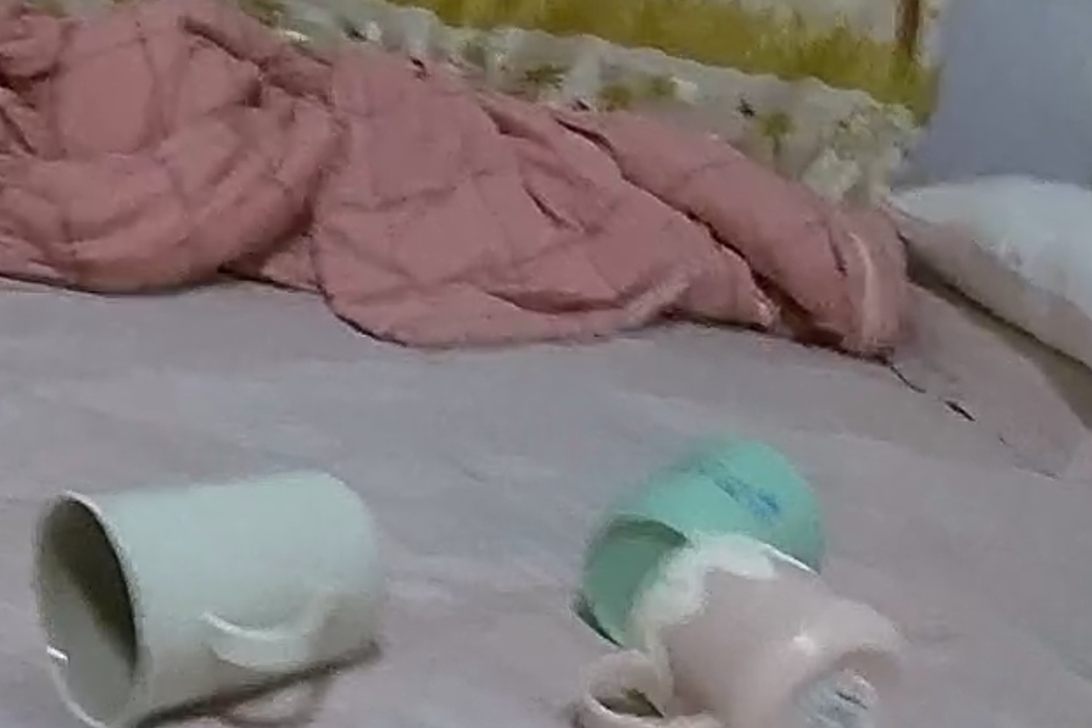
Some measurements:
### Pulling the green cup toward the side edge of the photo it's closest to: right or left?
Right.

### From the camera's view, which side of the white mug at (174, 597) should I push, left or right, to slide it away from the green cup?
Right.

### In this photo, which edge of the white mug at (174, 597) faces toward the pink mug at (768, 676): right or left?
Right.

